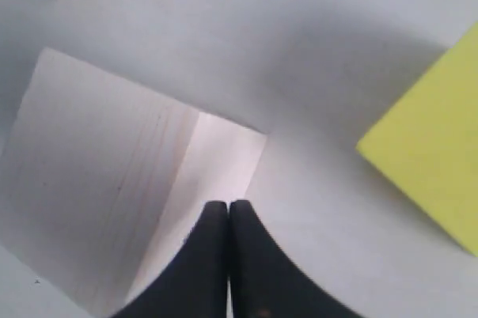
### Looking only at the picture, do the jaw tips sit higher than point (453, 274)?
Yes

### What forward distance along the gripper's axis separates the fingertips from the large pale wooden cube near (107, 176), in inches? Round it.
~1 in

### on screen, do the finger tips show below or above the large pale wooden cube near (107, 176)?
Below

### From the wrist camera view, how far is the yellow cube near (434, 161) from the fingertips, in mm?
~64 mm

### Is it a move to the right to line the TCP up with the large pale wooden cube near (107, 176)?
No

